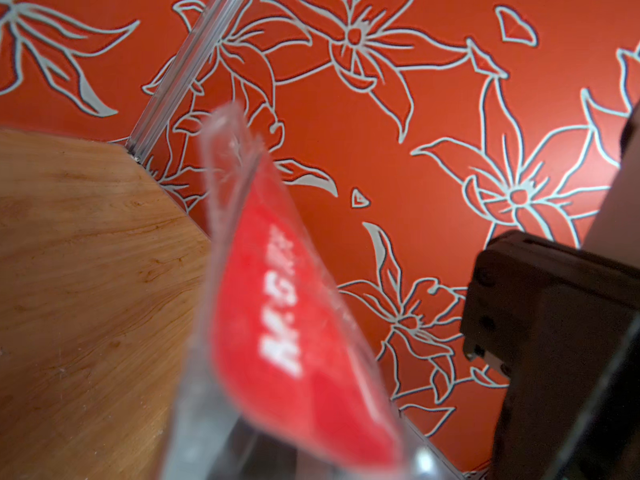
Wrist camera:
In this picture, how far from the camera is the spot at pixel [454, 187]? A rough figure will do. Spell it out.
five hundred two millimetres
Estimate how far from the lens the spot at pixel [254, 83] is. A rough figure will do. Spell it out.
five hundred forty millimetres
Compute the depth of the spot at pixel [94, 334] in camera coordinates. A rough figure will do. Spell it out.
two hundred sixty-nine millimetres
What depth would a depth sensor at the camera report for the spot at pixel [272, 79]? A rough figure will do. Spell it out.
five hundred thirty-two millimetres
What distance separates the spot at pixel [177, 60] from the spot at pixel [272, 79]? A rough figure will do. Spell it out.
one hundred ninety-eight millimetres
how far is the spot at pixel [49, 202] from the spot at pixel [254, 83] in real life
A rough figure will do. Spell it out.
three hundred ninety-one millimetres
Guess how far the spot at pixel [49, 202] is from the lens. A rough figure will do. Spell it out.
three hundred thirty-two millimetres
